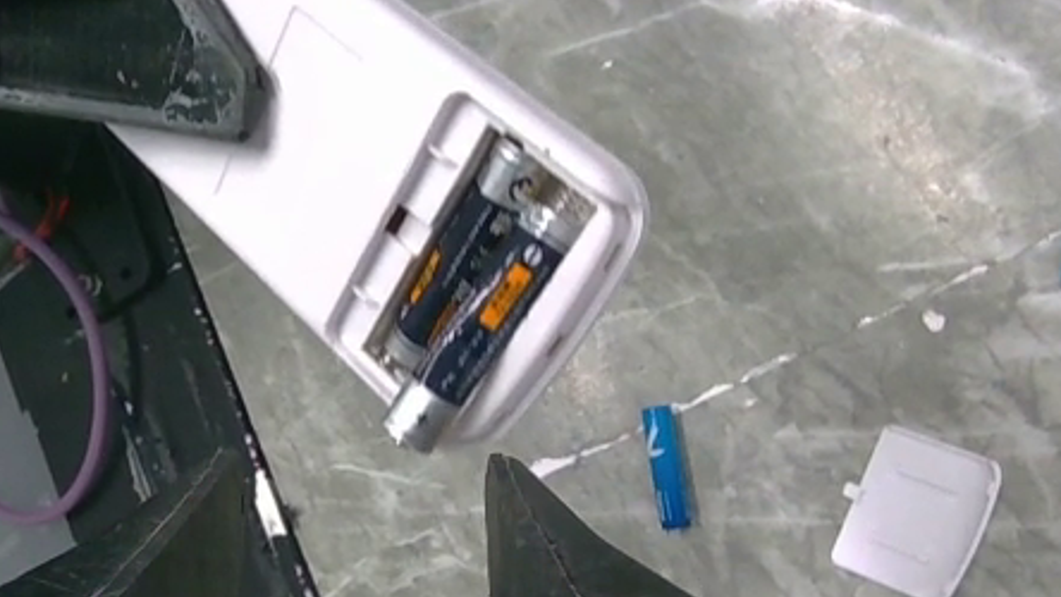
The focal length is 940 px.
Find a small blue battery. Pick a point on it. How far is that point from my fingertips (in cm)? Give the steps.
Where the fingertips would meet: pixel (359, 479), depth: about 14.9 cm
Small blue battery: pixel (658, 421), depth: about 32.6 cm
Ahead = object depth - fingertip depth = 32.6 - 14.9 = 17.7 cm
Right of the fingertips: about 9.7 cm
Down from the fingertips: about 0.2 cm
Total distance = sqrt(ahead^2 + right^2 + down^2) = sqrt(17.7^2 + 9.7^2 + 0.2^2) = 20.2 cm
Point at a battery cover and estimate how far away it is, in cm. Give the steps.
Location: (925, 497)
Opposite edges: (883, 583), (945, 444)
Span in pixels = sqrt((945 - 883)^2 + (583 - 444)^2) = 152 px
Actual span: about 4.9 cm
Depth = focal length * actual span / span in pixels = 940 * 4.9 / 152 = 30.3 cm
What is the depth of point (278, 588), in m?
0.409
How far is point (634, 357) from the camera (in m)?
0.339
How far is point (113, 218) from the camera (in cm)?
44.8
